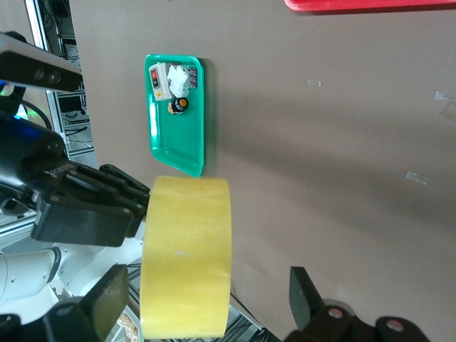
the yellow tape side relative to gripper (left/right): Left
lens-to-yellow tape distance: 16 centimetres
